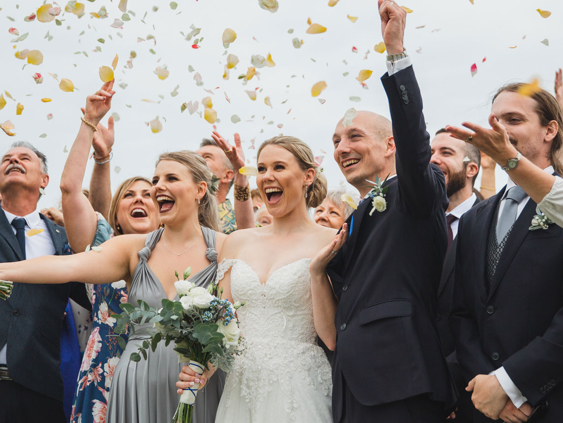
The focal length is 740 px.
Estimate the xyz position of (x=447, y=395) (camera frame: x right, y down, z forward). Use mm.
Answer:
(904, 996, 4021)

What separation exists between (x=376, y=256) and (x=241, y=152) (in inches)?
89.4

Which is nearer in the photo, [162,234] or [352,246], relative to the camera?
[352,246]

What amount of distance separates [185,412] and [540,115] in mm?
2821

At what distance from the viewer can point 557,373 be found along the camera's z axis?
3.64 m

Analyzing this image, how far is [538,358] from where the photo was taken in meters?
3.63

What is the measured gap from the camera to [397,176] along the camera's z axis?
162 inches

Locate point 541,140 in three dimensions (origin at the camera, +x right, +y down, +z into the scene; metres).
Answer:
(1.57, -0.42, 4.35)

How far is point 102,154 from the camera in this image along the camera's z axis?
6.40m

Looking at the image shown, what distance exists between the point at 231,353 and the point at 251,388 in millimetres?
279

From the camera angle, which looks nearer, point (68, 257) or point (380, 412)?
point (380, 412)

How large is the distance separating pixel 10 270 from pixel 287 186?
1.95 metres

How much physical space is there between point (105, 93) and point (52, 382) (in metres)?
2.28

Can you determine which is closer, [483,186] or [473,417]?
[473,417]

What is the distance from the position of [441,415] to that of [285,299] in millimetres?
1246

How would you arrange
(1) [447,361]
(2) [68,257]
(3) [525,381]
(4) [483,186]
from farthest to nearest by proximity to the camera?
(4) [483,186], (2) [68,257], (1) [447,361], (3) [525,381]

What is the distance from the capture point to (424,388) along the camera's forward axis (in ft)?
12.9

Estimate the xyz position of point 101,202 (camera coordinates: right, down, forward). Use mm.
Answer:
(-1643, -84, 6864)

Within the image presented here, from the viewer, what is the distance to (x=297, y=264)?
16.0ft

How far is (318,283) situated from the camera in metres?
4.65

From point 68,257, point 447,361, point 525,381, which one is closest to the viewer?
point 525,381

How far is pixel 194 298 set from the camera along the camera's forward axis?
4.52 m

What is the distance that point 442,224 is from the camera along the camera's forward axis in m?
4.49
